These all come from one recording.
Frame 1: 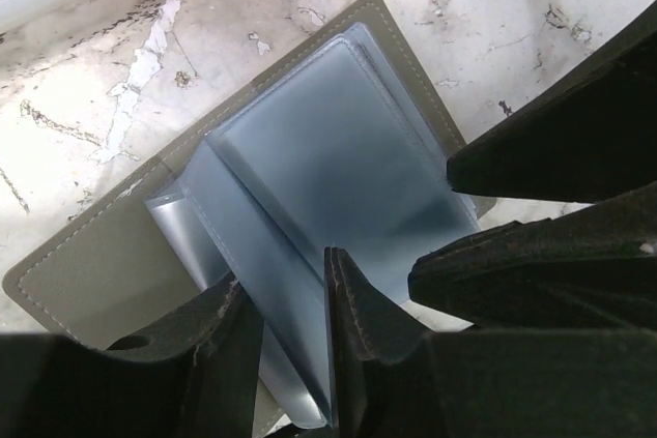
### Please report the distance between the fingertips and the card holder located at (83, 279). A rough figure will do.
approx. 8 centimetres

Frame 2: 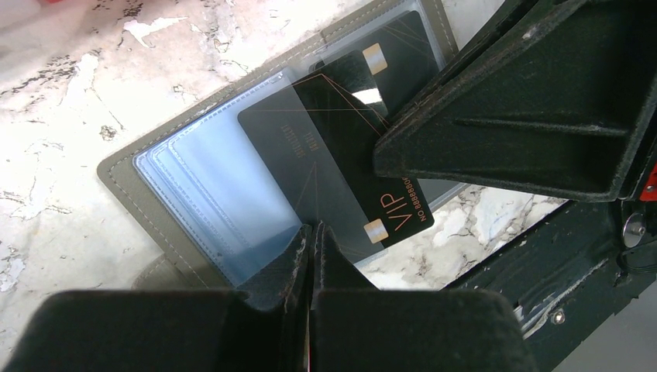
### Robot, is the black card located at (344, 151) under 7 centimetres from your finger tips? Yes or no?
yes

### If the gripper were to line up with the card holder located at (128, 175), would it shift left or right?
left

